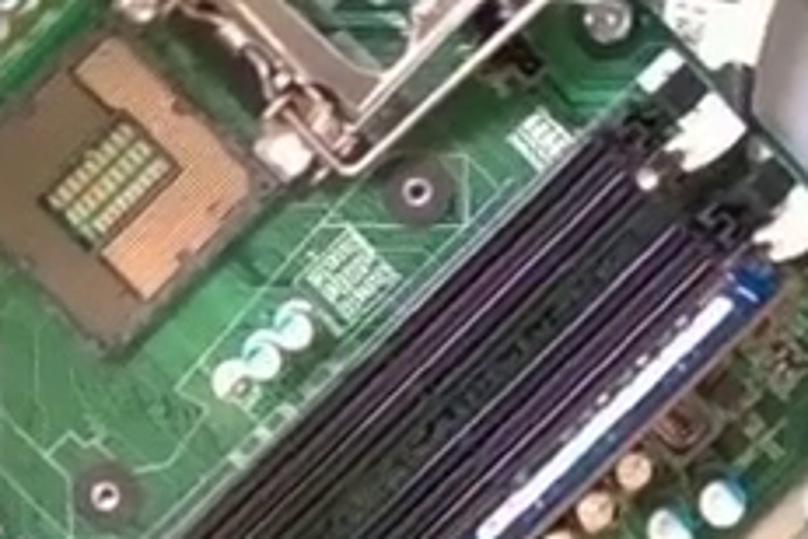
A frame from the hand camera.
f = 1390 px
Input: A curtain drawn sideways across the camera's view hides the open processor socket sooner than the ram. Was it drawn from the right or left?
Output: left
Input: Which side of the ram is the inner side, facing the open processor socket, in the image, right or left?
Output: left
